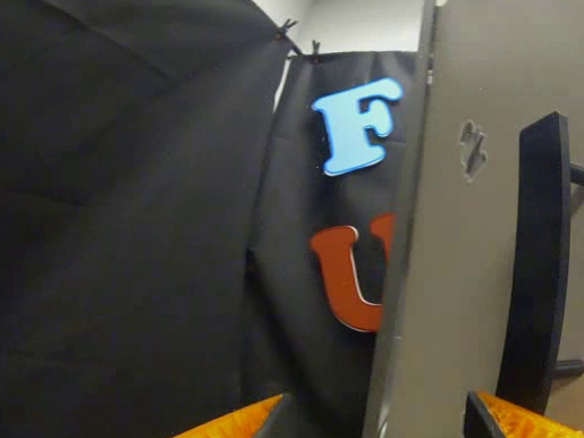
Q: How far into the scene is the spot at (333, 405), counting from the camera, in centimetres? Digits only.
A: 86.5
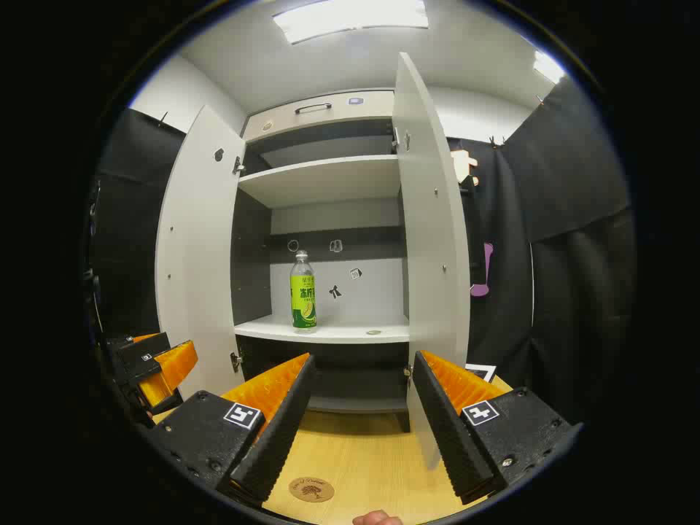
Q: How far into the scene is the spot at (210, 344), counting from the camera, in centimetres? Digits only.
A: 38.8
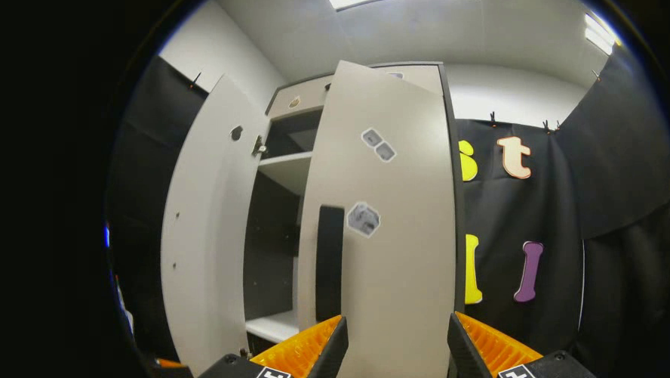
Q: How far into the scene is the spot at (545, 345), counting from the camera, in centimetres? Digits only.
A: 36.1
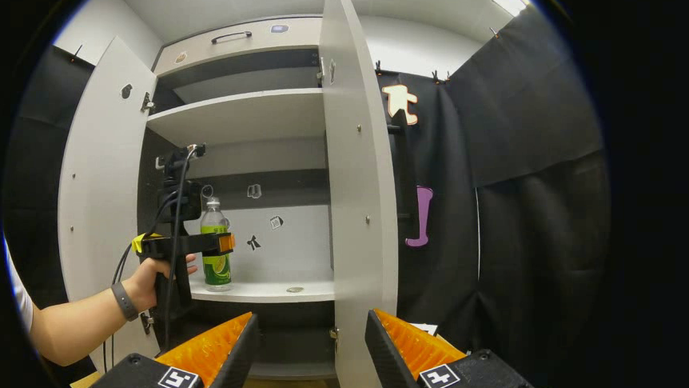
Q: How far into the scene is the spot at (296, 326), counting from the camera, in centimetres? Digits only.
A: 61.8
